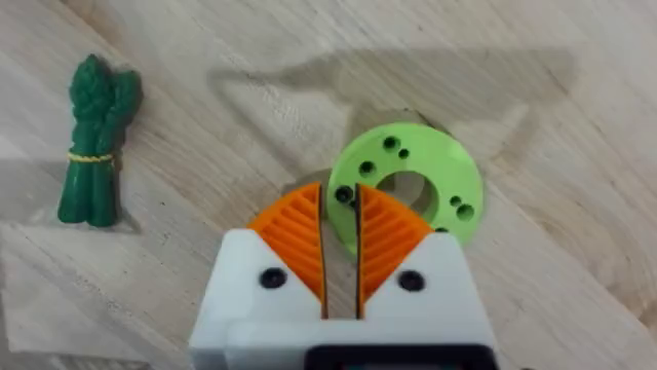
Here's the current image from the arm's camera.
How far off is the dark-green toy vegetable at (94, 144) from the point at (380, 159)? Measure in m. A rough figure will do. It comes to 0.16 m.
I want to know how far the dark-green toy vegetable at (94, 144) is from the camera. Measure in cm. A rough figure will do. Estimated at 21 cm.
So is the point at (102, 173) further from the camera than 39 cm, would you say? no
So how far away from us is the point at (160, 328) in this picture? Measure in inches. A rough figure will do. Maybe 10 in.
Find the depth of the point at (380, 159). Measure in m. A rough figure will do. I'd estimate 0.21 m.
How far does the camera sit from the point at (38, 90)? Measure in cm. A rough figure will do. It's 23 cm away.
